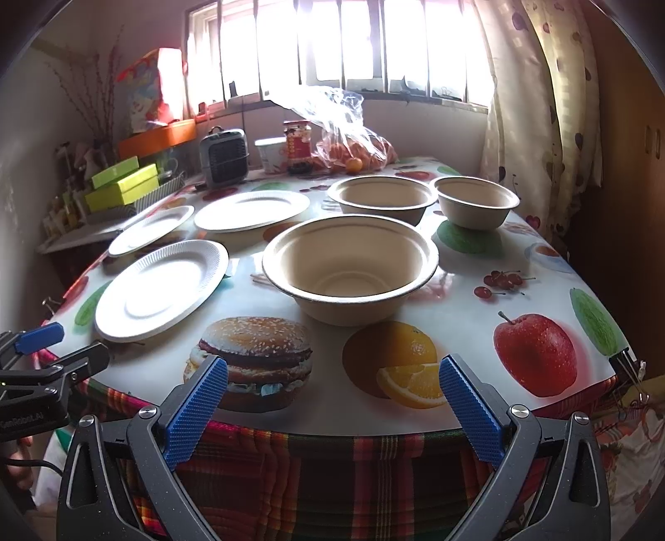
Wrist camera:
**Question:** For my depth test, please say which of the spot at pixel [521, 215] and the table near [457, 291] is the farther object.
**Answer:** the spot at pixel [521, 215]

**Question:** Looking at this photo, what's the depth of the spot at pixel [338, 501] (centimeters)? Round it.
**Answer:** 12 centimeters

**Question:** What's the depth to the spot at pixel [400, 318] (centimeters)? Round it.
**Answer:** 19 centimeters

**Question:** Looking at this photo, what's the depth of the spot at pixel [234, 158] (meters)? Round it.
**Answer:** 0.52 meters

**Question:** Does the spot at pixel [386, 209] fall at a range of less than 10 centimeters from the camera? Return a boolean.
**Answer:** false

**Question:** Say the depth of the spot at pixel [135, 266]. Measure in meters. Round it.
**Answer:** 0.27 meters

